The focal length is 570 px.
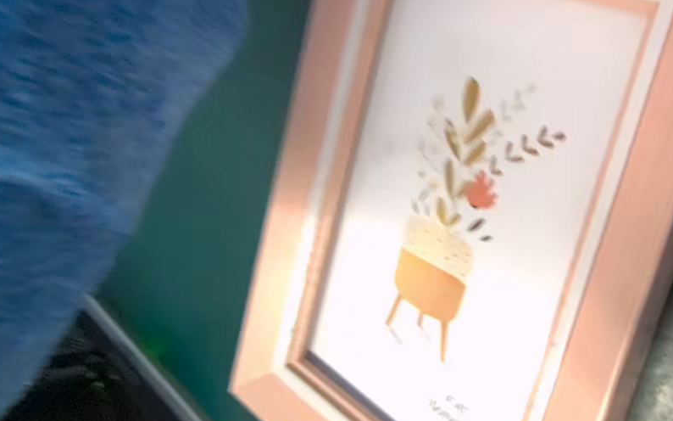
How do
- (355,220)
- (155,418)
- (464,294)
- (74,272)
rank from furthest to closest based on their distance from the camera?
1. (155,418)
2. (355,220)
3. (464,294)
4. (74,272)

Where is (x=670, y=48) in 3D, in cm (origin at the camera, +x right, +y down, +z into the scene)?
(8.3, -3.8, 12.8)

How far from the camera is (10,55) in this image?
0.357 feet

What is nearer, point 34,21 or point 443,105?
point 34,21

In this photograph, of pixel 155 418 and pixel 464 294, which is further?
pixel 155 418

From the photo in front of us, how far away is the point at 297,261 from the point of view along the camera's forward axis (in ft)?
0.749

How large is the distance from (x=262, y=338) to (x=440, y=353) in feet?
0.273

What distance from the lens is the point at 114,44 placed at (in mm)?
119

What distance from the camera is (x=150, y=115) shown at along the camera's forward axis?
0.131 metres

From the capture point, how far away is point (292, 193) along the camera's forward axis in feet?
0.753

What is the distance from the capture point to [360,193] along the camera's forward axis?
21.4 cm

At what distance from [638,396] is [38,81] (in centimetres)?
15.3

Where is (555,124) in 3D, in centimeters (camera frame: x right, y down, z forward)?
(6.4, -2.4, 15.6)

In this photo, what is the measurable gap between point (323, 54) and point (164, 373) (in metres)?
0.196

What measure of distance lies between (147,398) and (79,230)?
0.758 feet

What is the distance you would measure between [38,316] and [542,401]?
0.405 ft

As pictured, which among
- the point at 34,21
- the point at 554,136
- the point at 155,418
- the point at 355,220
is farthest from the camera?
the point at 155,418

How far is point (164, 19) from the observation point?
124mm

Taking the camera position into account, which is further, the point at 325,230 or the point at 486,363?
the point at 325,230

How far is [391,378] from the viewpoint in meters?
0.204

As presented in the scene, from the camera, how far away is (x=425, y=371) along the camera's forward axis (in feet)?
0.633

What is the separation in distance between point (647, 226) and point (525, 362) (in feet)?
0.183

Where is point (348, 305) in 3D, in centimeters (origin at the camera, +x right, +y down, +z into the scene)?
(0.7, 3.3, 21.9)
